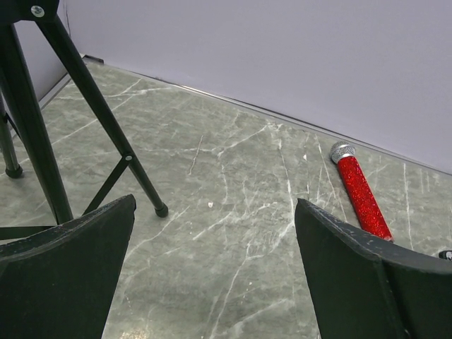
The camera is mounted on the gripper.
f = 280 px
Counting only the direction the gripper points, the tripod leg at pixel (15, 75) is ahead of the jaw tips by 3.0 in.
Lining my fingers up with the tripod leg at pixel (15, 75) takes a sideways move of 5.1 in left.
